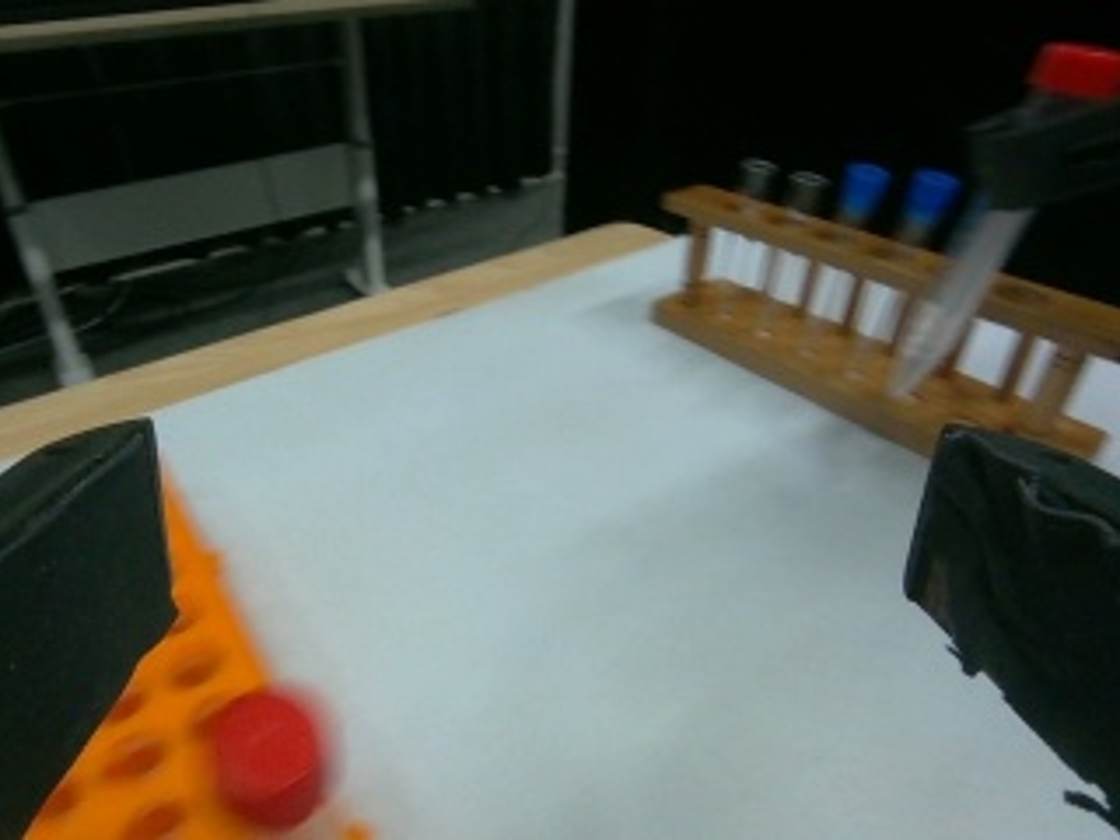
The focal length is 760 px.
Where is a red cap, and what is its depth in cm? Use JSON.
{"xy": [1079, 71], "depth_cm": 21.7}
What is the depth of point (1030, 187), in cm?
22.7
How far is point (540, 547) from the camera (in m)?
0.330
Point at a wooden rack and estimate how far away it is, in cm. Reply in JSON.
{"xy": [803, 348], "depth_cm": 43.9}
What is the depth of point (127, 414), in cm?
46.2
